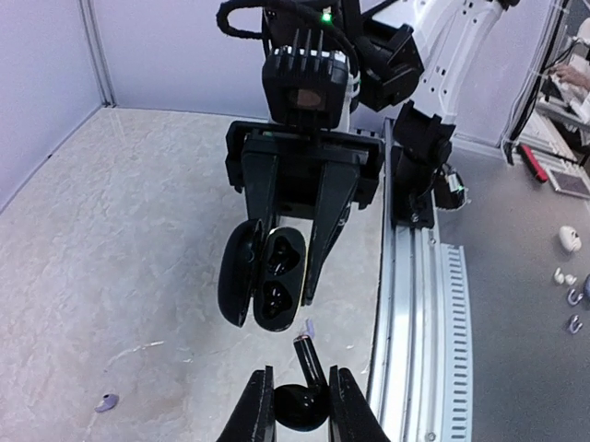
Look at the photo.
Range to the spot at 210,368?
The distance from the camera to the spot at 210,368 is 33.1 centimeters.
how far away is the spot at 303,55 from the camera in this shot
The camera sees the spot at 303,55 at a depth of 12.7 centimeters.
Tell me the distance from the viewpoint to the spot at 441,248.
The distance between the lens and the spot at 441,248 is 45.1 centimeters.
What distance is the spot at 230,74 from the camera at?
The spot at 230,74 appears at a camera distance of 67.3 centimeters.
